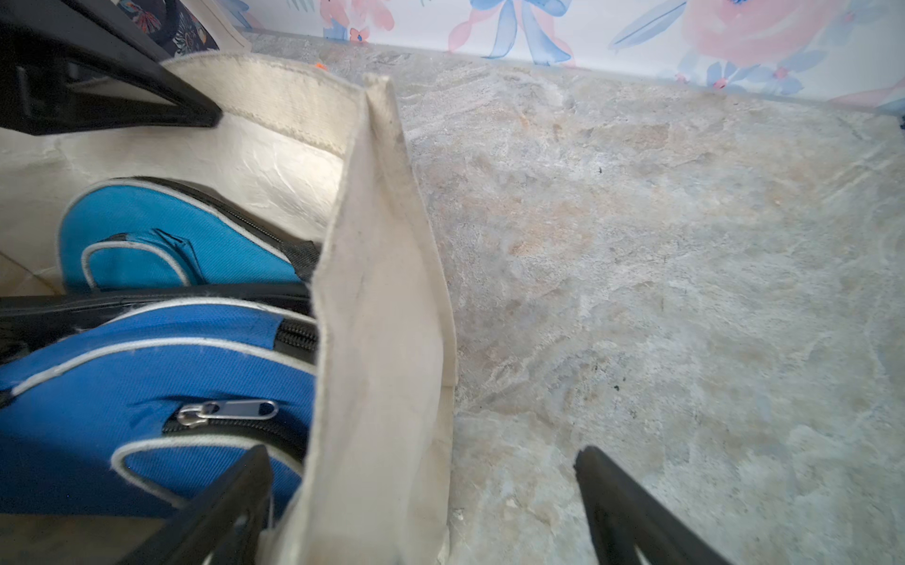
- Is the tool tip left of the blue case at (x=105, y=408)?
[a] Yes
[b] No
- b
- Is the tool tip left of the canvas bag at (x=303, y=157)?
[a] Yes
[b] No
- b
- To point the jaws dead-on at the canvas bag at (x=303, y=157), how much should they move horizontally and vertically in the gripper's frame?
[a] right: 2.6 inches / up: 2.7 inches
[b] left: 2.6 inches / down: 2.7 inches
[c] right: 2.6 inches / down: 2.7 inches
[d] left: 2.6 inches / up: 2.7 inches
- d
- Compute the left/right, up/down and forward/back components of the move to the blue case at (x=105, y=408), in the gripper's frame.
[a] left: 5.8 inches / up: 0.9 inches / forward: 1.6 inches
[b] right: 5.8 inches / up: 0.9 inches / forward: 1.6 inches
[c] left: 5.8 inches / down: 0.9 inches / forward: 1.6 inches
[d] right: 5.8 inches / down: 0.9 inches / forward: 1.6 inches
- c
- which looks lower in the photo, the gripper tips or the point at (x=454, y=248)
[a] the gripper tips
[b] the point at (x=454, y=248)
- a
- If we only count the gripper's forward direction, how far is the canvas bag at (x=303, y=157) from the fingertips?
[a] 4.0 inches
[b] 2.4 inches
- a
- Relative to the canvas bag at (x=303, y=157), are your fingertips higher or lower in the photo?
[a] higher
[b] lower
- b
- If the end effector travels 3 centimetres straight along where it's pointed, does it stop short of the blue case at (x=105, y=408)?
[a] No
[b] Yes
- b
